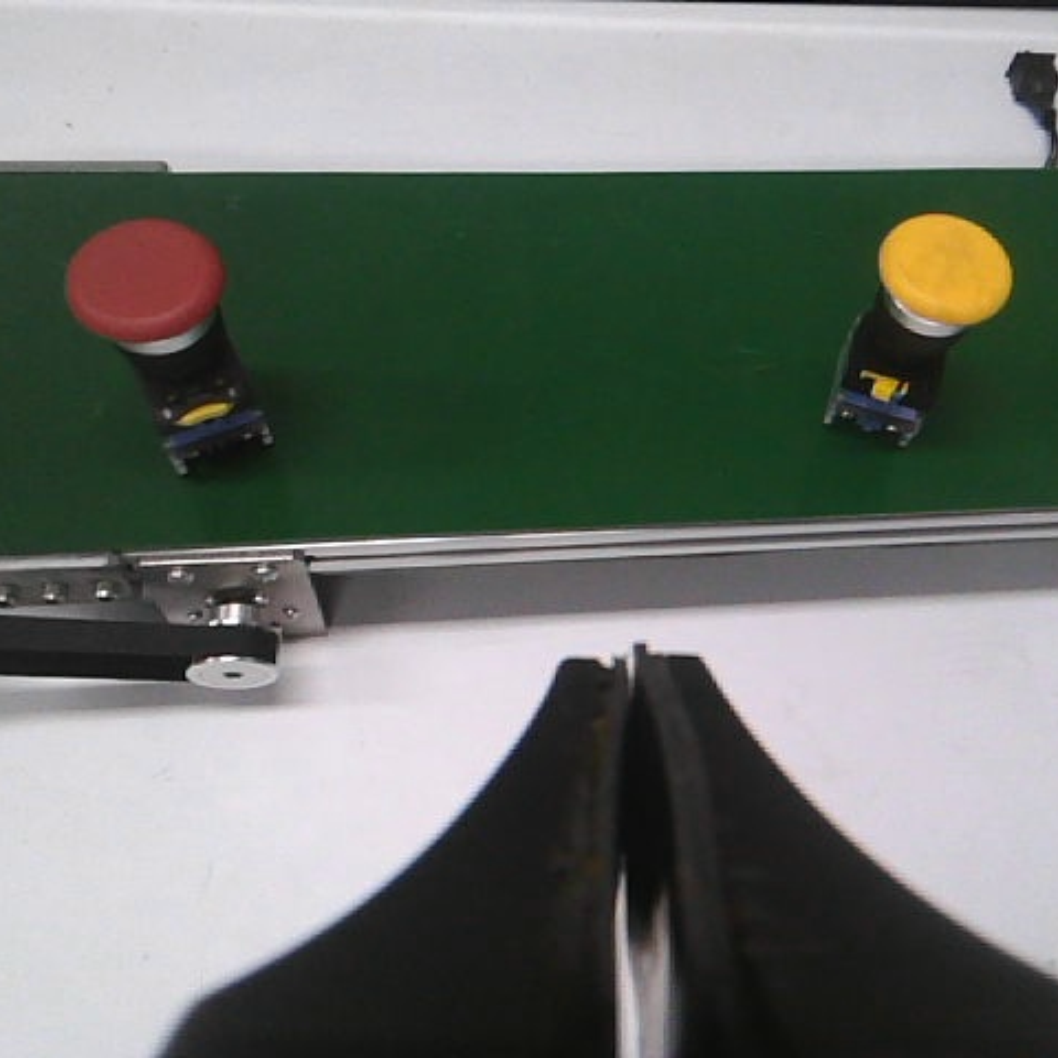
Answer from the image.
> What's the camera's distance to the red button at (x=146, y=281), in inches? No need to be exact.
Roughly 11 in.
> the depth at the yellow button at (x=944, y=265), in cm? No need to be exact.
Around 30 cm.
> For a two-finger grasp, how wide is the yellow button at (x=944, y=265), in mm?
36 mm or so.
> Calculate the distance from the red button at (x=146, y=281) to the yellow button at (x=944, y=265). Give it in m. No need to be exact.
It's about 0.21 m.
